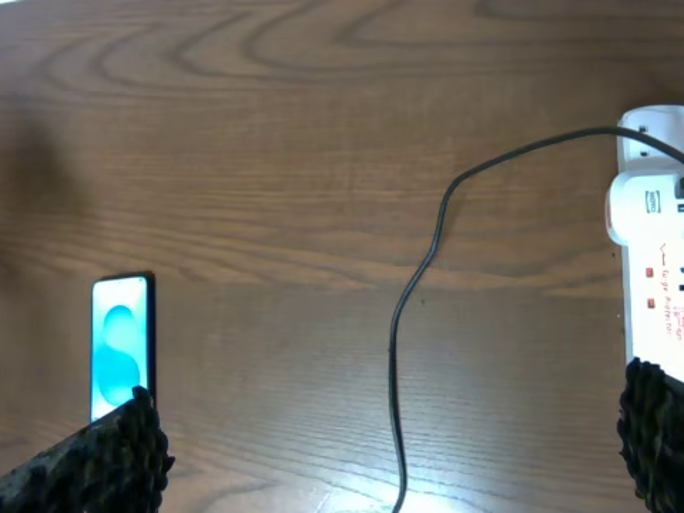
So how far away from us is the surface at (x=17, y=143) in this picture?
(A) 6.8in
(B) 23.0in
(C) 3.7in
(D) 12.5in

B

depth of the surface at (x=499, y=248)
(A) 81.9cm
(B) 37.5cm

B

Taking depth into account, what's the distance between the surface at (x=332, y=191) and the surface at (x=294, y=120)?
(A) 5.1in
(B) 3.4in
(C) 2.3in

B

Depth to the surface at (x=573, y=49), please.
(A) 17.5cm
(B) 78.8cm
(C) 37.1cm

C

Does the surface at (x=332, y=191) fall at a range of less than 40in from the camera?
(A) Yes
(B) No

A

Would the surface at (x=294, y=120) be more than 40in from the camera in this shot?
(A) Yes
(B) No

B

